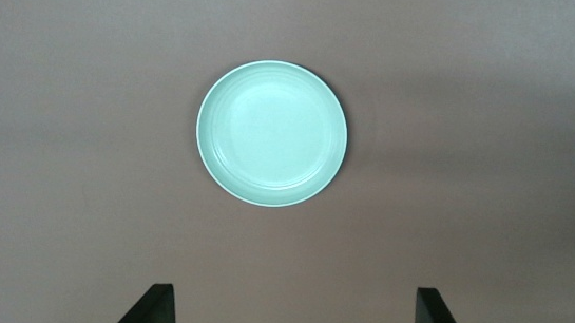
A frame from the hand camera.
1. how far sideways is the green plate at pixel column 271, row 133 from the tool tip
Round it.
6 cm left
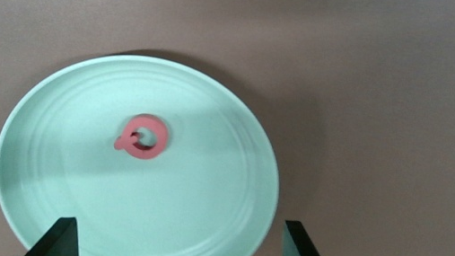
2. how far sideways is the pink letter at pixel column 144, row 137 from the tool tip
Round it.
3 cm left
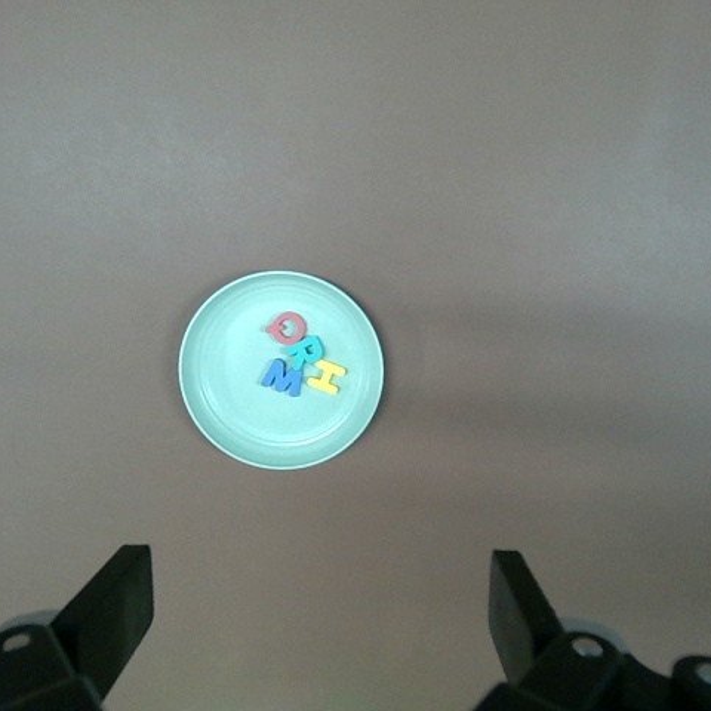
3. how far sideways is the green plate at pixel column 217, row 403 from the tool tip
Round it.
13 cm left
